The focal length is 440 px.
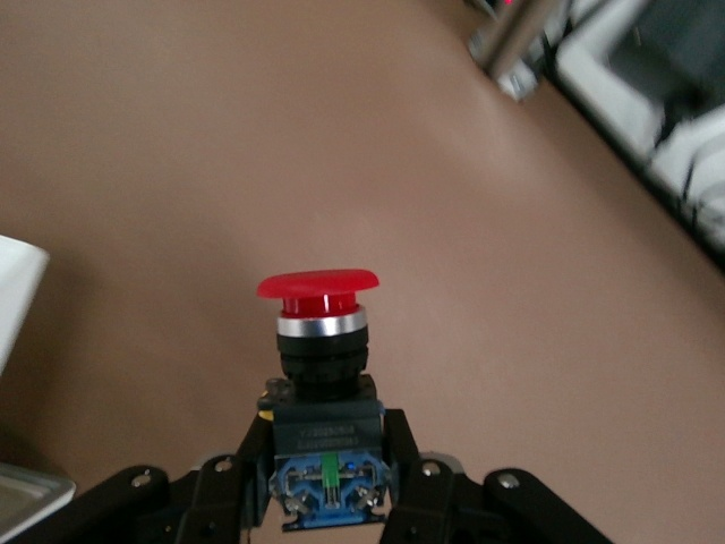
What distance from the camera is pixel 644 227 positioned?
0.454m

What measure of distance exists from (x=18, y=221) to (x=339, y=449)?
1.452ft

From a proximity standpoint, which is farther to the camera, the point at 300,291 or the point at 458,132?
the point at 458,132

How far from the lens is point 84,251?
0.416 meters

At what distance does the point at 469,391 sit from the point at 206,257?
0.287 meters

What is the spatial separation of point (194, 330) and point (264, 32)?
0.308 m

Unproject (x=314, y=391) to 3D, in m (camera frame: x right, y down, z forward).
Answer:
(-0.016, 0.036, 0.134)

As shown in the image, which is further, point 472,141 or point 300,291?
point 472,141

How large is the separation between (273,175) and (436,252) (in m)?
0.179

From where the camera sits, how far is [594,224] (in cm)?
45.0

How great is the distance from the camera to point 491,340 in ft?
1.423

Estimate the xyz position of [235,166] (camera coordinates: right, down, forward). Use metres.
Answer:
(-0.129, -0.106, 0.432)

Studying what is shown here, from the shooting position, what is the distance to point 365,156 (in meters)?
0.441

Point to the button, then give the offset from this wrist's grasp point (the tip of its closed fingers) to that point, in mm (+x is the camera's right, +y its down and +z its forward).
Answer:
(322, 373), offset (-2, -30, -32)

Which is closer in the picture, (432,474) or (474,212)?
(432,474)

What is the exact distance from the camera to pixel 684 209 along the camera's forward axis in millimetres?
445

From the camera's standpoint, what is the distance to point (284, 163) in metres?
0.435

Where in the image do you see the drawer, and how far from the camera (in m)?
[18, 283], 0.276 m

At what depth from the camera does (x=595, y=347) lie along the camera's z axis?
0.440 m
